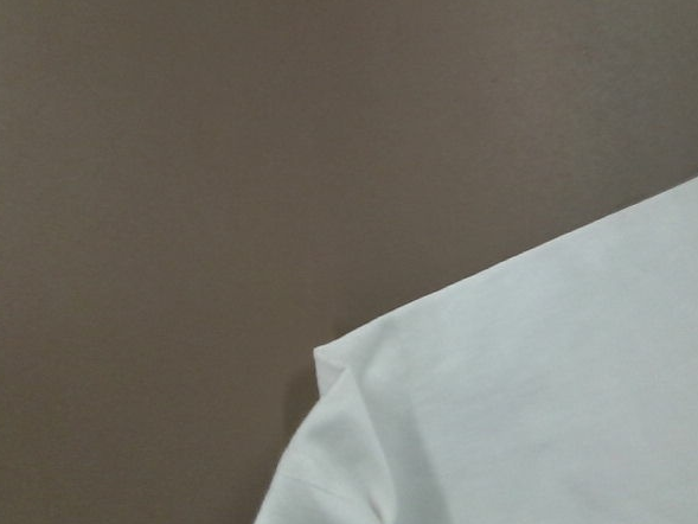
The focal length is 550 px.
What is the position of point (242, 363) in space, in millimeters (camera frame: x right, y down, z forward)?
(-36, 34, 186)

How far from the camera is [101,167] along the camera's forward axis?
20.0 cm

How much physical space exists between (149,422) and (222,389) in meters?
0.025

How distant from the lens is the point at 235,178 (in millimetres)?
203

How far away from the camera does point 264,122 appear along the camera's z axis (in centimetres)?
21.0

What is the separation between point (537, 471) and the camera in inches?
7.21

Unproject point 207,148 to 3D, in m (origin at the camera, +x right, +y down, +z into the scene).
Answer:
(-0.053, -0.042, 0.205)

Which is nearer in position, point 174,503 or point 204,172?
point 174,503

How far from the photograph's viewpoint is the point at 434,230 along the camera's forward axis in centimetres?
20.4

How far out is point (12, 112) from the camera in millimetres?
203

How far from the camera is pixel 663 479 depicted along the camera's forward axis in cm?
18.6

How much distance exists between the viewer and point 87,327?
18.5cm

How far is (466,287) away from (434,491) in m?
0.070

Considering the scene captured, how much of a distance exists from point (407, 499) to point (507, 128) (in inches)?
5.61

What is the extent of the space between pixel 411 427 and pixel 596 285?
0.284ft

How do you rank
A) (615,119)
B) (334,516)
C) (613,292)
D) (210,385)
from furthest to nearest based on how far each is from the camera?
1. (615,119)
2. (613,292)
3. (210,385)
4. (334,516)

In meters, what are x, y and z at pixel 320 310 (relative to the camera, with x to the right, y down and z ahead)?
(-0.010, 0.017, 0.193)

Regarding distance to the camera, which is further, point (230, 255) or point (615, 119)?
point (615, 119)

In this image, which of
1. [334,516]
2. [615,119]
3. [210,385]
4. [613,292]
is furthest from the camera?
[615,119]

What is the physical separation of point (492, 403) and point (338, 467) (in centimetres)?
5.8

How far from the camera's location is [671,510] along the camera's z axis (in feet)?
0.604

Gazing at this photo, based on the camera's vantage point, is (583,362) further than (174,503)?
Yes

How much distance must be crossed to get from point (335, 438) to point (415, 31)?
162 millimetres
